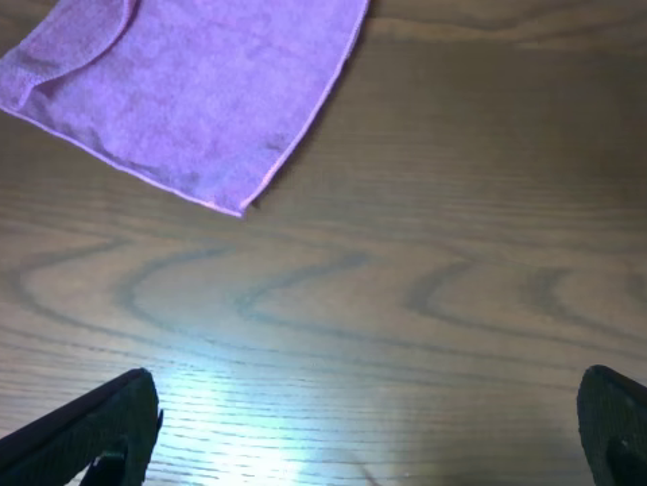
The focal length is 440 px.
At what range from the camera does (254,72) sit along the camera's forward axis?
0.37 metres

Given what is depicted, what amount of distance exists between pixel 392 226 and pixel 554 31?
0.689 ft

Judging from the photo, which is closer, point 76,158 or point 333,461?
point 333,461

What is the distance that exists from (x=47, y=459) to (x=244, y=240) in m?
0.29

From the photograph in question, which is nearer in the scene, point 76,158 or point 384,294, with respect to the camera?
point 384,294

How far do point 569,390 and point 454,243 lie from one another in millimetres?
142

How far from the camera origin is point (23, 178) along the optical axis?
0.39 m

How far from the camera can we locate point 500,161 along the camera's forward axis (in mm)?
339

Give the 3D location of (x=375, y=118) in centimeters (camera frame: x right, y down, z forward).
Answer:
(4.3, -10.2, 35.4)

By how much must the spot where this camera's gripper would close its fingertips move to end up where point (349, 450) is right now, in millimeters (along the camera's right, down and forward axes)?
(13, 125, 240)

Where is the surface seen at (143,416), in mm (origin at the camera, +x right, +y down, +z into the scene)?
(-37, 36, 94)

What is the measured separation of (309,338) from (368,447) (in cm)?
9.5

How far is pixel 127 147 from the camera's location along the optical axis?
37.5cm

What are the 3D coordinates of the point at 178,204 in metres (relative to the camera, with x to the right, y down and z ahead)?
(-0.117, -0.031, 0.368)

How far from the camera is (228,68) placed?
1.216 ft

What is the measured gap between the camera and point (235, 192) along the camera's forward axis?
13.59 inches

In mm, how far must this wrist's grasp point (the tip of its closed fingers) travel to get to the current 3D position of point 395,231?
259

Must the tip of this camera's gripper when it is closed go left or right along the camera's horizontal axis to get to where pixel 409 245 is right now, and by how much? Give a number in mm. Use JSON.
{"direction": "right", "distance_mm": 60}

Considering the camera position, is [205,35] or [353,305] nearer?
[353,305]

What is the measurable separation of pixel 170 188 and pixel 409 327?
0.22m

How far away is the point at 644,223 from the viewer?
322mm

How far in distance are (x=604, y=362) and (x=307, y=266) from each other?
0.792ft

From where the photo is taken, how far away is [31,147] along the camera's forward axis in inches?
15.21

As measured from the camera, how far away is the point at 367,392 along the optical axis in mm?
337

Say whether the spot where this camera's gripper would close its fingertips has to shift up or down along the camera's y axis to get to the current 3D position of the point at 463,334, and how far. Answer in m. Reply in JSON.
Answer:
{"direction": "down", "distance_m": 0.036}
